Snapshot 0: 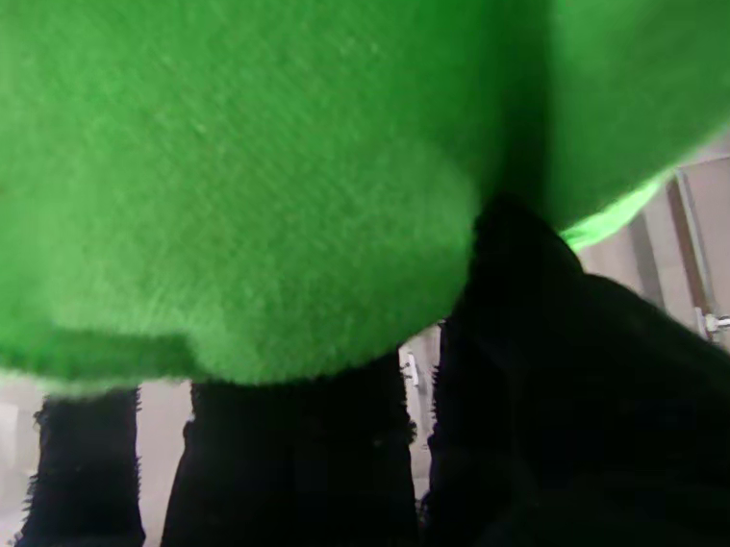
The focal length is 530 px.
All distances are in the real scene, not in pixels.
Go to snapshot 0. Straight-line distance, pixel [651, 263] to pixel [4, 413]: 62 centimeters.
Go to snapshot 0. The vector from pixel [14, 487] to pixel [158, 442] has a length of 13 centimeters.
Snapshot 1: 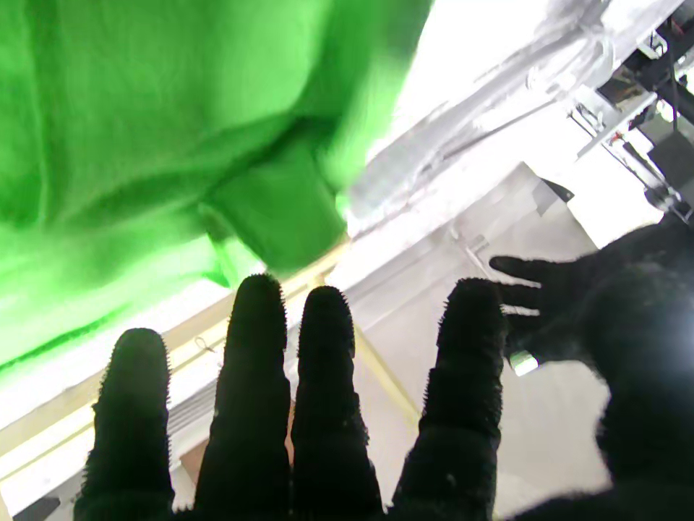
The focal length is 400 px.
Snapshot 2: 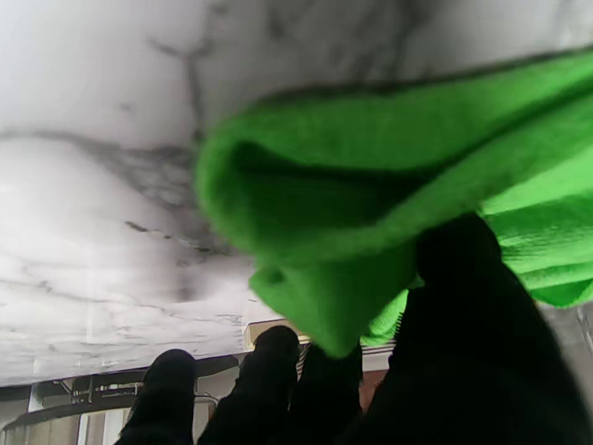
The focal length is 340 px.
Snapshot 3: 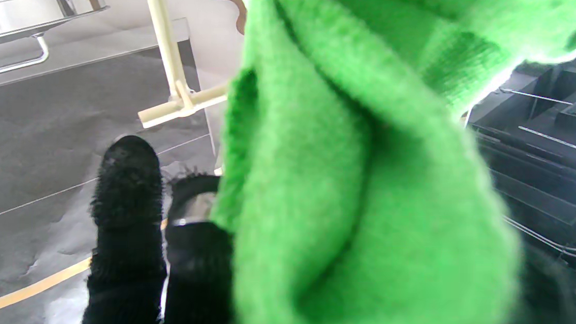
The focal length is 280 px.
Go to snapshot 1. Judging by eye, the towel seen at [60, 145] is 9 centimeters from the camera.
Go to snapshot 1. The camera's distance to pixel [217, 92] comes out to 11 centimeters.
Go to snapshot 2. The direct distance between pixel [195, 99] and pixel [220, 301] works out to 14 centimeters.
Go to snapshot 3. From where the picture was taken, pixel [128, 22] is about 40 centimeters away.
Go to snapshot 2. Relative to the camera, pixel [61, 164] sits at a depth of 6 centimeters.
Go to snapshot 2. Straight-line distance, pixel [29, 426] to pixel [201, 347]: 28 centimeters.
